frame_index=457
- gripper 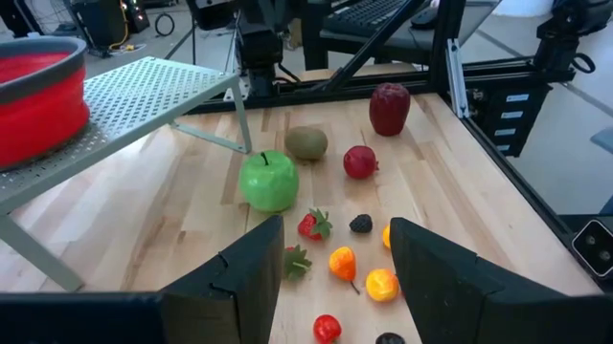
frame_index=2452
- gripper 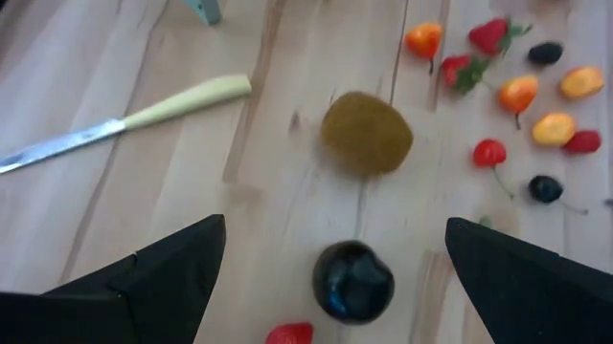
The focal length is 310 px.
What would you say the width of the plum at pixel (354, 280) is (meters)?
0.057 metres
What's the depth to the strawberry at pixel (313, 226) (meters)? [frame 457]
0.363 metres
